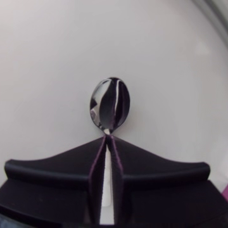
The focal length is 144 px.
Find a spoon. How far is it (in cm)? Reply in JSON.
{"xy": [109, 104], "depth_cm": 9.9}
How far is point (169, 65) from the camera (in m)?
0.12
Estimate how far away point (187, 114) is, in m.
0.13
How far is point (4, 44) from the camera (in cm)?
8.0
